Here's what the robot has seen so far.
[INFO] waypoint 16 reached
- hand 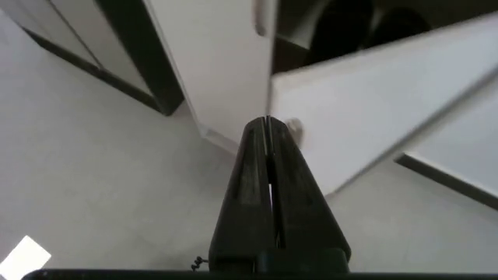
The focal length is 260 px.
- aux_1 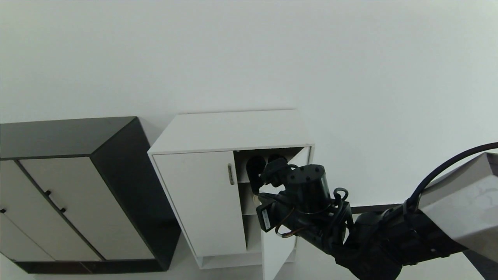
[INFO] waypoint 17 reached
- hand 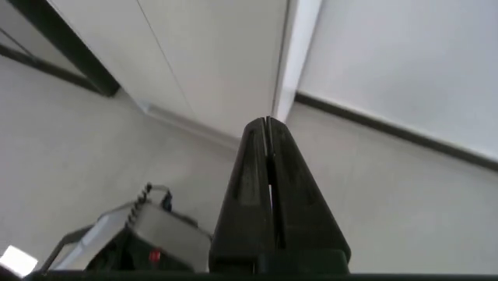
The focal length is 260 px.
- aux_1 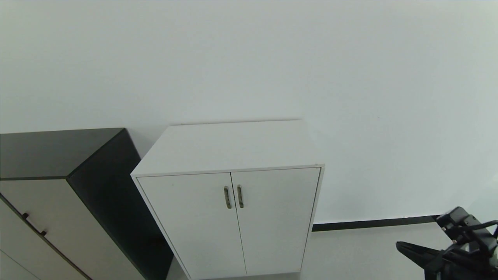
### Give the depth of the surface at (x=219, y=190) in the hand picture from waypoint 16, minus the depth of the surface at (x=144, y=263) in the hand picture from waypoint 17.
220 millimetres

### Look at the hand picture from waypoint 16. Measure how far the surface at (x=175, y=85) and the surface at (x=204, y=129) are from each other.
roughly 206 millimetres

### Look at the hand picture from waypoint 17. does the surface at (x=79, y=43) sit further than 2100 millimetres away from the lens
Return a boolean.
false

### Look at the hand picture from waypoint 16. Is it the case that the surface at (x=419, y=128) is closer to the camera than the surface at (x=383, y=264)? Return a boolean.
true

